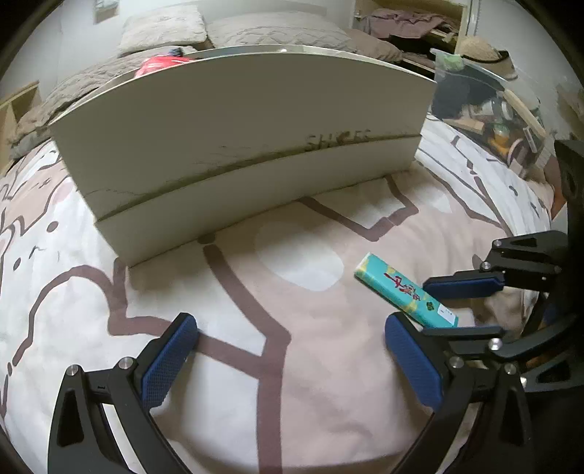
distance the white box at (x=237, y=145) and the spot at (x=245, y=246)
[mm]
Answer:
about 66 mm
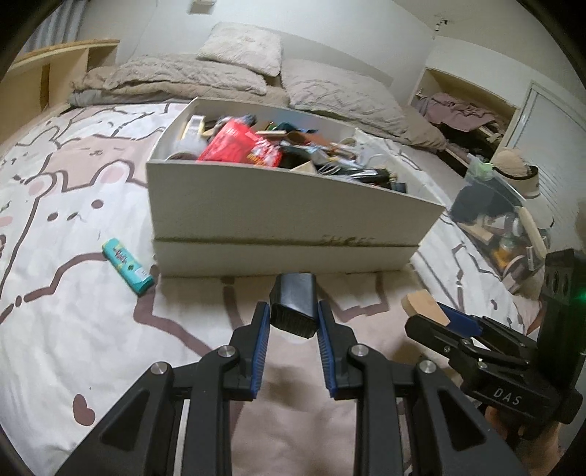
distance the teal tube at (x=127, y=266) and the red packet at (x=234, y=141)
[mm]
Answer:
about 154 mm
